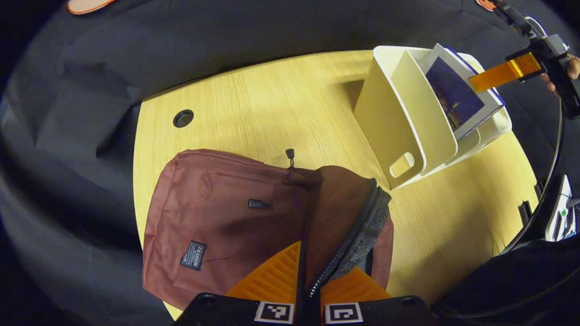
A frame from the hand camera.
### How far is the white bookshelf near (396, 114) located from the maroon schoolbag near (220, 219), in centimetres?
It's about 33.6 centimetres.

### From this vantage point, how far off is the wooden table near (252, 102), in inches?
Around 18.5 inches.

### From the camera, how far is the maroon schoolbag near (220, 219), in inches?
12.1 inches.

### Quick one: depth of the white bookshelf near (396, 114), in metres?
It's roughly 0.290 metres from the lens.

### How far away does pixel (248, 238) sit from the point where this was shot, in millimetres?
295 millimetres or so.

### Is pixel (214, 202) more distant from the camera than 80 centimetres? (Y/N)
N

